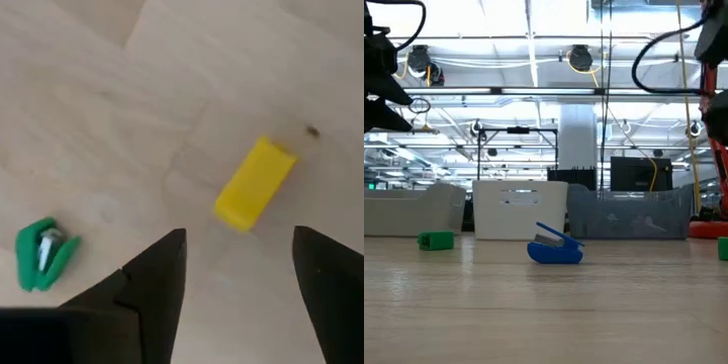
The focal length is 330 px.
wrist-cam vertical offset from the gripper's centerline to the yellow block located at [254, 184] - up by 0.010 meters
TCP to the yellow block located at [254, 184] along tool axis - 0.026 meters
the yellow block located at [254, 184] L-R distance from jaws - right by 0.008 meters
